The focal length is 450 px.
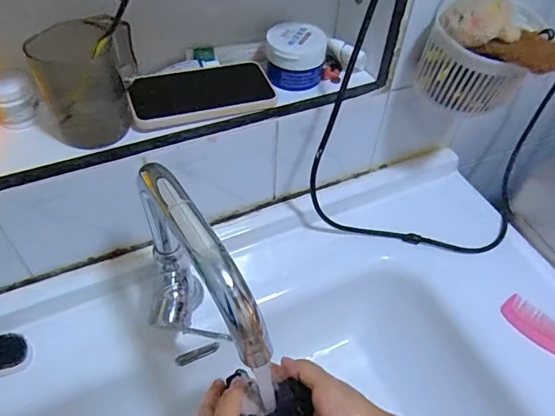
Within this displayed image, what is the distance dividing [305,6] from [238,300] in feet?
1.310

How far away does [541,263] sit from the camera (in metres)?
0.590

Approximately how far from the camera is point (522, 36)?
434 mm

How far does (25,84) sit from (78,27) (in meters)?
0.081

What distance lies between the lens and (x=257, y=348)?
0.301 metres

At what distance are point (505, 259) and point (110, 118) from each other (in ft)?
1.697

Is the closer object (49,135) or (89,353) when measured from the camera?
(49,135)

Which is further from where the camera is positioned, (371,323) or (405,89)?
(371,323)

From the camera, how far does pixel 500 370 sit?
51.2 centimetres

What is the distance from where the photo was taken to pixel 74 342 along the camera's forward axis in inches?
19.93

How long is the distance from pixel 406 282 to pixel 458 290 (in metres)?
0.063

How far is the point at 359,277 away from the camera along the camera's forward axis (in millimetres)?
627

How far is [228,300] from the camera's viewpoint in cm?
28.4

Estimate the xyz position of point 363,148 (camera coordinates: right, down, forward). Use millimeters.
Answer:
(117, -80, 609)

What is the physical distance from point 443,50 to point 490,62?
0.162 feet

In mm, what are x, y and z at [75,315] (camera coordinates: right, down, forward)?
(-227, 120, 508)

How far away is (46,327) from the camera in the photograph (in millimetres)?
496

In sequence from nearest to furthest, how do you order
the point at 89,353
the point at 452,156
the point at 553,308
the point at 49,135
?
1. the point at 49,135
2. the point at 89,353
3. the point at 553,308
4. the point at 452,156

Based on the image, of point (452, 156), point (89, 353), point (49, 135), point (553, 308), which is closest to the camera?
point (49, 135)

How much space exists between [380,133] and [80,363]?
0.463 meters

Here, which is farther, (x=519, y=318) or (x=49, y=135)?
(x=519, y=318)

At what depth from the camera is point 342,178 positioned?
62.9 centimetres

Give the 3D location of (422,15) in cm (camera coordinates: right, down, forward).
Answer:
(15.5, -20.6, 48.2)
